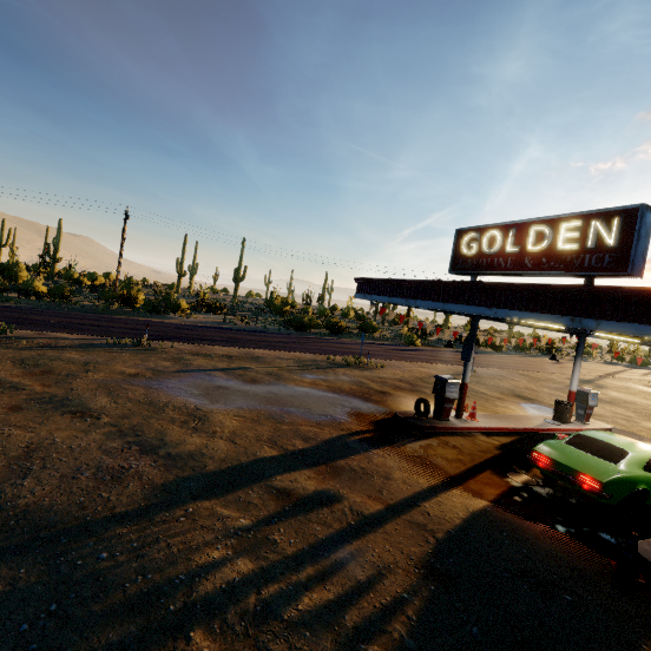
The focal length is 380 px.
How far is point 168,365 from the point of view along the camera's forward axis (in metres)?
15.4

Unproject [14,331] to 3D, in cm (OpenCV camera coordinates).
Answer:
(-1410, 31, 1646)

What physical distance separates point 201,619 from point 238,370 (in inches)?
483

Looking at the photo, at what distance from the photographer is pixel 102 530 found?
5542 millimetres

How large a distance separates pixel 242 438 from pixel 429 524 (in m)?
4.75

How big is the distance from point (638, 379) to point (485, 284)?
133 feet

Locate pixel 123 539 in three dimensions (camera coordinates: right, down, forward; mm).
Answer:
(-2913, 3072, 5427)

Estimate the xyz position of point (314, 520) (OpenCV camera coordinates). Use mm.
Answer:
(-212, 3381, 6701)

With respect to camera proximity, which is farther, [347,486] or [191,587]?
[347,486]

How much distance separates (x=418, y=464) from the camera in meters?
10.0

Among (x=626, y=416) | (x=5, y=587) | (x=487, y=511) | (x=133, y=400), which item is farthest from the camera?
(x=626, y=416)

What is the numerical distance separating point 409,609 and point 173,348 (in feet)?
52.6

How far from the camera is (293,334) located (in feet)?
107

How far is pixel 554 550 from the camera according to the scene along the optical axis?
718 cm

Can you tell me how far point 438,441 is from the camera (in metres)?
12.0

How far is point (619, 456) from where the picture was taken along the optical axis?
9269 millimetres

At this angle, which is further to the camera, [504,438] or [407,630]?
[504,438]

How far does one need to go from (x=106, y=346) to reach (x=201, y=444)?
1062cm

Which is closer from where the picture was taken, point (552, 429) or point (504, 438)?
point (504, 438)

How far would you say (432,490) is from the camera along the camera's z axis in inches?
341

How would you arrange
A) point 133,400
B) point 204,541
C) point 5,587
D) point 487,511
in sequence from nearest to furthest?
point 5,587
point 204,541
point 487,511
point 133,400

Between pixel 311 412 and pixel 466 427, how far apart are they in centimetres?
548

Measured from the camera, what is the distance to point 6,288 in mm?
26701
